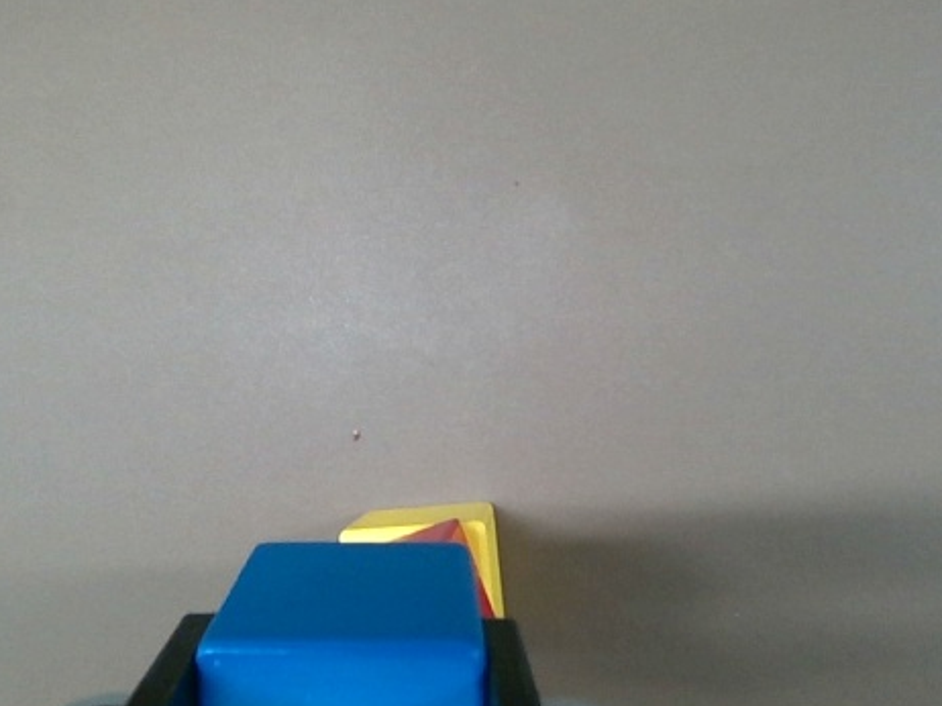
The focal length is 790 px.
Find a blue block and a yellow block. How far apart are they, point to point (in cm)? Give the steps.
Blue block: pixel (341, 656), depth ≈ 12.5 cm
Yellow block: pixel (382, 525), depth ≈ 27.6 cm
Gap in the image plane ≈ 0.8 cm
Depth gap = 27.6 - 12.5 = 15.1 cm
Straight-line distance = √(gap in the image plane² + depth gap²) = √(0.8² + 15.1²) = 15.1 cm
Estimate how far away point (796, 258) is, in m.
0.286
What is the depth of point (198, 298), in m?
0.320
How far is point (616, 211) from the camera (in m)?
0.296
